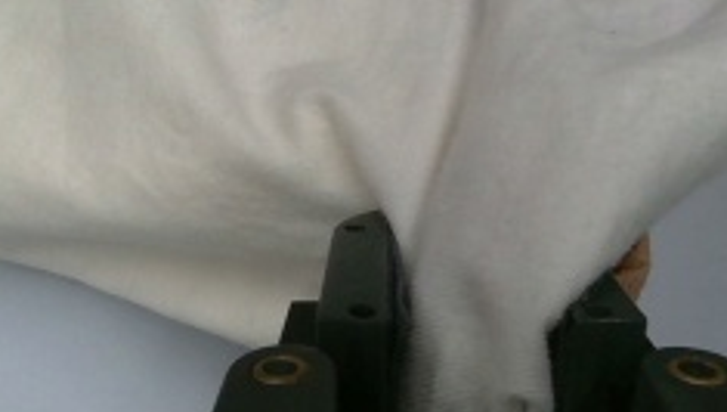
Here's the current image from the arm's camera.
depth at the cream cloth near 215,97 (cm) ... 10.8
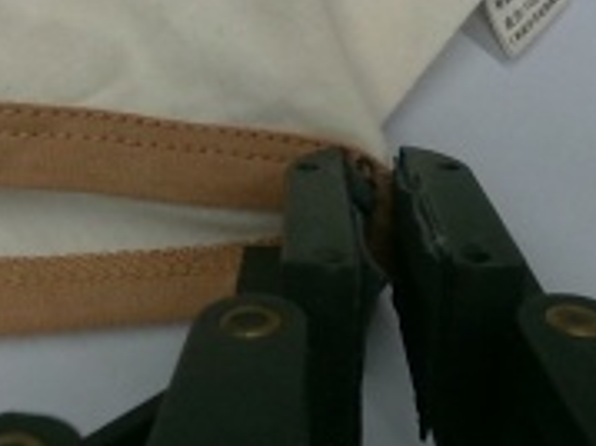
depth at point 474,51 (cm) ... 16.7
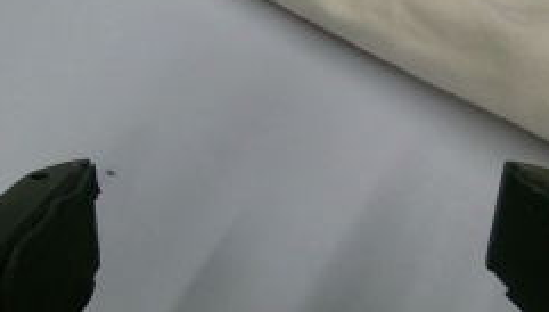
depth at point 224,156 (cm) ... 14.6
